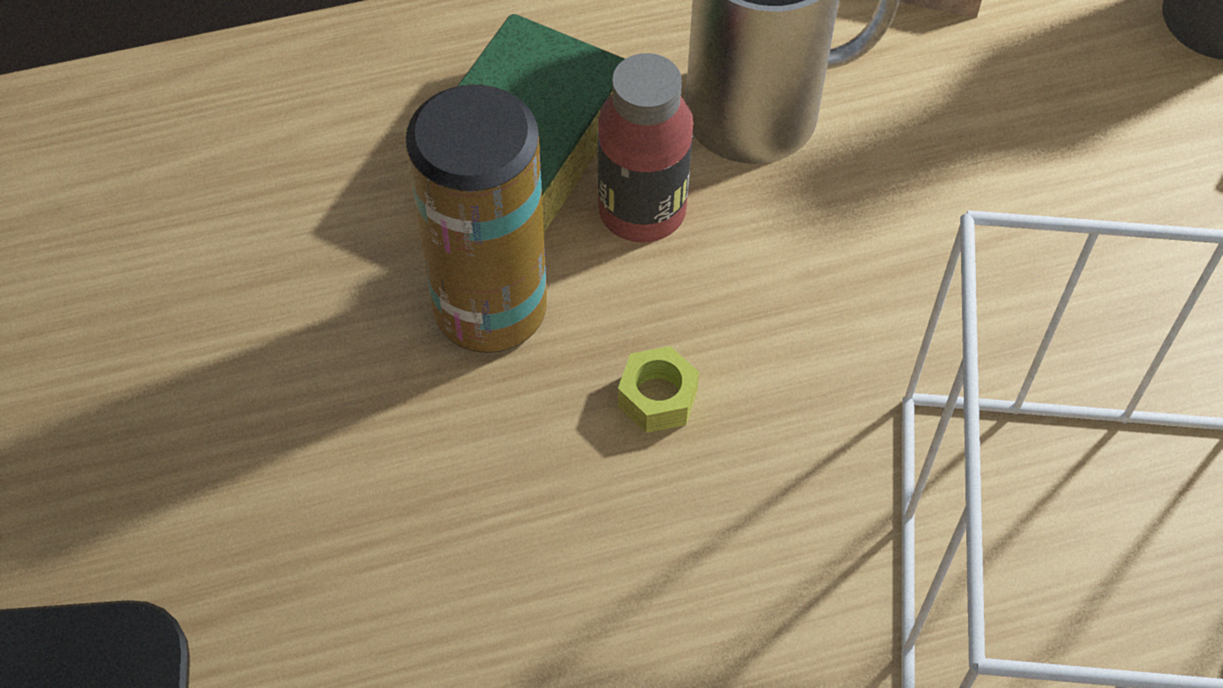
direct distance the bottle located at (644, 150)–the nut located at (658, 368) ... 9.8 centimetres
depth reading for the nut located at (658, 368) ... 76.0 centimetres
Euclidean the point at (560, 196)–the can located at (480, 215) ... 13.4 centimetres
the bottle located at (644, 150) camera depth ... 74.6 centimetres
